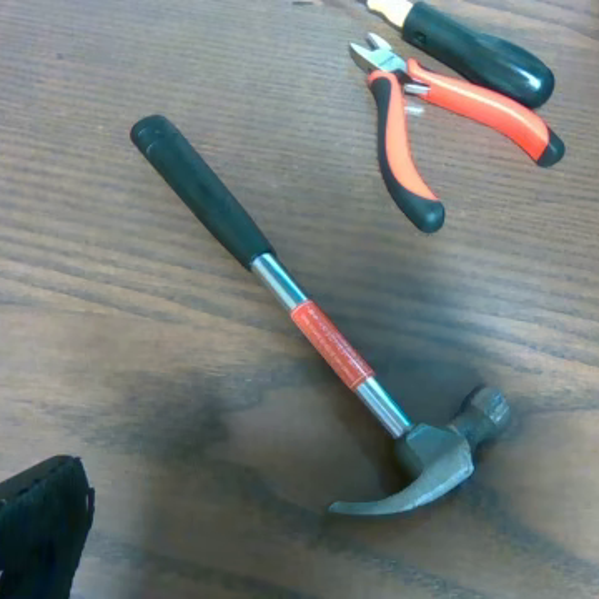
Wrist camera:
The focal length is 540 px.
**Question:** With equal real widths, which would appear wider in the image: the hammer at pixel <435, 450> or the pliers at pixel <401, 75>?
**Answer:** the hammer

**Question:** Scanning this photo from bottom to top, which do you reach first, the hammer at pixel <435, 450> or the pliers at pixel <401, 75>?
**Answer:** the hammer

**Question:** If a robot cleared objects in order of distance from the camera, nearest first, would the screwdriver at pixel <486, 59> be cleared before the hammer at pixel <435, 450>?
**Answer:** no

